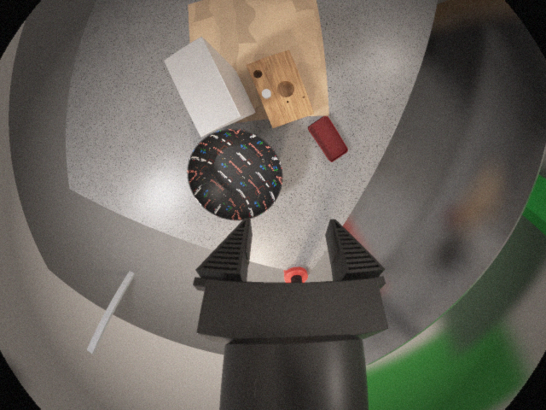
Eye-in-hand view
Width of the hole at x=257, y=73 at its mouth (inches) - 0.8 in
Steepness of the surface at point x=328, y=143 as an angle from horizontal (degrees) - 0 deg
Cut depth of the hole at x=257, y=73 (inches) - 1.2 in
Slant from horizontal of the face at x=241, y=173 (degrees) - 0 deg
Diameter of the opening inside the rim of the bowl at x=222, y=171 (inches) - 9.0 in
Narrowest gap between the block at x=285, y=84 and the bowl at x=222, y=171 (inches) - 1.4 in
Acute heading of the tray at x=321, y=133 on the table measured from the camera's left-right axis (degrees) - 52 deg
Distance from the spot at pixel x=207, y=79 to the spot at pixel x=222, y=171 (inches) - 12.8 in
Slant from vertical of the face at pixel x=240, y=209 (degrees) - 34 deg
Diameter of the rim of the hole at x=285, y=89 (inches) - 1.5 in
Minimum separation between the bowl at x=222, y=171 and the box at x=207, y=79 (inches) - 0.4 in
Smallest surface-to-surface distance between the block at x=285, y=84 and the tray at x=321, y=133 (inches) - 0.9 in
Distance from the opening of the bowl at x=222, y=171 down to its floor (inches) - 2.7 in
